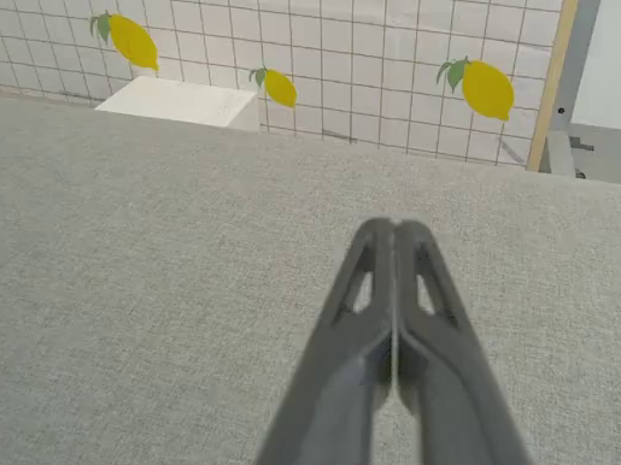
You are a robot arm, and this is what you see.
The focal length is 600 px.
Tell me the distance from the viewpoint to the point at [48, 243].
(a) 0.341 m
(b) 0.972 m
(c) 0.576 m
a
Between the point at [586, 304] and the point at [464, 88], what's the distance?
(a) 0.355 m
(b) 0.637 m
b
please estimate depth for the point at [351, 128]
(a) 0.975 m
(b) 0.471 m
a
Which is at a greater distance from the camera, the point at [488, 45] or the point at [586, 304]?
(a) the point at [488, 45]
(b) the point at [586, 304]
a
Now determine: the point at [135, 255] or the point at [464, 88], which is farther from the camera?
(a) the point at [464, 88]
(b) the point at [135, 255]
a
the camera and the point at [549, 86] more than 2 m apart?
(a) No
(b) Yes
a
